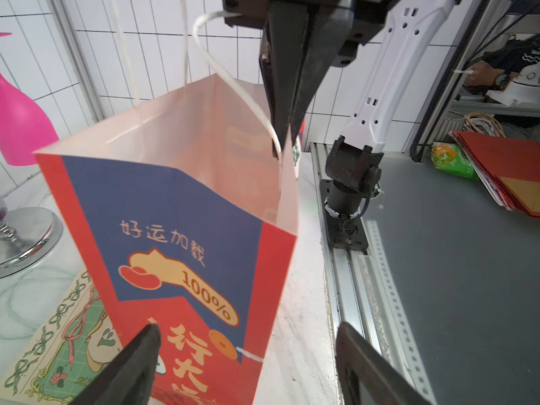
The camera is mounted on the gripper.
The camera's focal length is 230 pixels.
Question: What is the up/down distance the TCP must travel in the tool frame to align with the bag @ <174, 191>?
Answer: Up 4.9 cm

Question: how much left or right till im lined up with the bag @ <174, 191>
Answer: Left 2.7 cm

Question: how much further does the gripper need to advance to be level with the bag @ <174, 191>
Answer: About 2.4 cm

